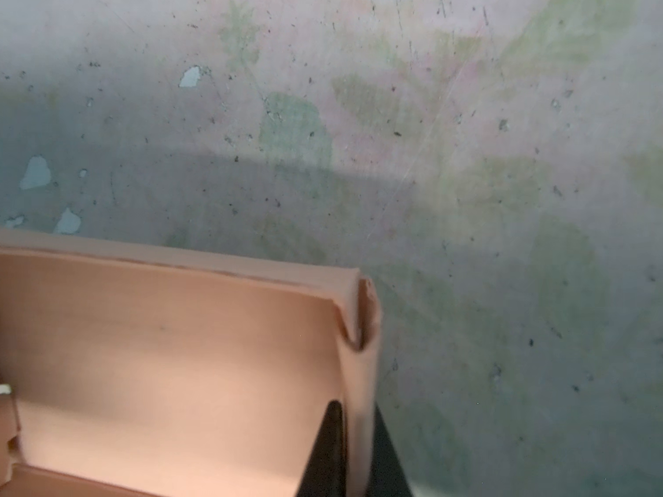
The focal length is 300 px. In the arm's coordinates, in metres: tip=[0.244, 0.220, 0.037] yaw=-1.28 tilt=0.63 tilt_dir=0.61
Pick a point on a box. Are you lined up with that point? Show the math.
Box: pixel (172, 362)
Going straight down, the gripper lands at: (360, 387)
Offset right in the image ≈ -0.068 m
Offset up in the image ≈ 0.012 m
Image right, in the arm's axes = (cos(yaw), sin(yaw)) = (cos(-1.28), sin(-1.28)) = (0.287, -0.958)
Image up, in the arm's axes = (-sin(yaw), cos(yaw)) = (0.958, 0.287)
Move = offset right × image right + offset up × image up = -0.068 × (0.287, -0.958) + 0.012 × (0.958, 0.287) = (-0.008, 0.069) m
New position = tip + move = (0.244, 0.220) + (-0.008, 0.069) = (0.236, 0.289) m
Distance to move = √((-0.008)² + 0.069²) = 0.069 m
Lined up (within 0.02 m)? 0.069 ≥ 0.02, so no
